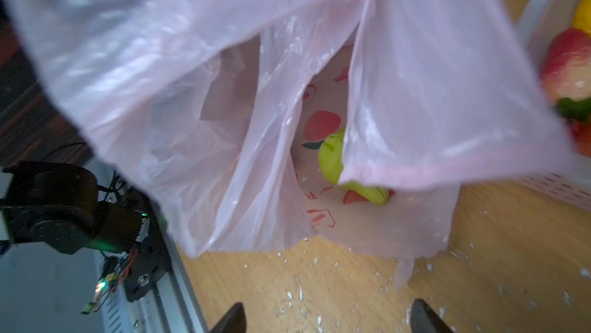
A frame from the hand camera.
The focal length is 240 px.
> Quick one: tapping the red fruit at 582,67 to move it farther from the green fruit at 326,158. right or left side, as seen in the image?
Left.
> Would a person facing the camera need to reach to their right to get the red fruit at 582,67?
No.
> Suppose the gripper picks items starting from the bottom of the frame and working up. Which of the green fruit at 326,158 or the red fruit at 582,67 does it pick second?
The red fruit.
